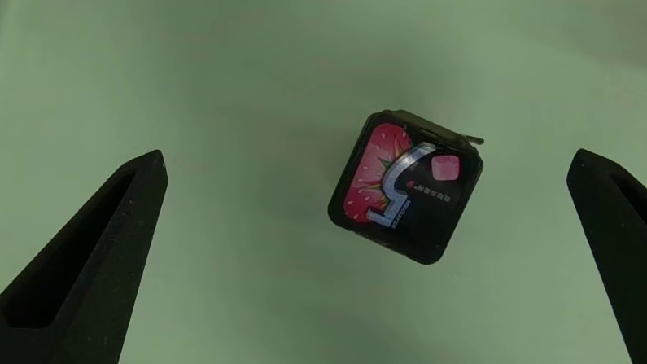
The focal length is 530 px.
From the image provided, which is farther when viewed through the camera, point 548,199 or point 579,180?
point 548,199

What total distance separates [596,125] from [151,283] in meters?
0.232

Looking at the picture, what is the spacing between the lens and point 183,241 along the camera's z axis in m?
0.270

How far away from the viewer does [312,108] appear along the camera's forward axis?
0.264 m

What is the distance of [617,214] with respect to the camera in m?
0.097

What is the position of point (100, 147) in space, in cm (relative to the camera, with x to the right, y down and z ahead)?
(-11.8, -1.8, 27.8)

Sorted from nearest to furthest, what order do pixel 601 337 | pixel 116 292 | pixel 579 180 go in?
pixel 116 292
pixel 579 180
pixel 601 337

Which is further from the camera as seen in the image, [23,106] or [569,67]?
[23,106]

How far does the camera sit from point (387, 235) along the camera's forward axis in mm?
179

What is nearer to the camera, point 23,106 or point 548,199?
point 548,199

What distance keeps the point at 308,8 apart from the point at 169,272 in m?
0.152

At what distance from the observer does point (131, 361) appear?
27.2 cm

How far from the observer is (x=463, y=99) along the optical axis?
25.4 centimetres

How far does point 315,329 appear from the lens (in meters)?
0.260

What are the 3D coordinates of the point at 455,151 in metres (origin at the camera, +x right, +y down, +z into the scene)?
(0.043, -0.010, 0.175)

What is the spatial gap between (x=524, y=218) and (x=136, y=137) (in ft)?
0.651

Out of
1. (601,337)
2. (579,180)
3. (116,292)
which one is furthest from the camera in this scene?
(601,337)

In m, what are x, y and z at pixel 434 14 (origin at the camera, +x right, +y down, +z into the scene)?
(0.053, -0.081, 0.257)

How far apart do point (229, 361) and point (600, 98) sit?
22.0cm

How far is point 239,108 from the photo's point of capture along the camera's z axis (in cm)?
26.8

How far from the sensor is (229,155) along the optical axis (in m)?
0.268

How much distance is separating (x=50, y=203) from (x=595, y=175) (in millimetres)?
267

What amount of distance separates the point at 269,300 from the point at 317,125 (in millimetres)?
90
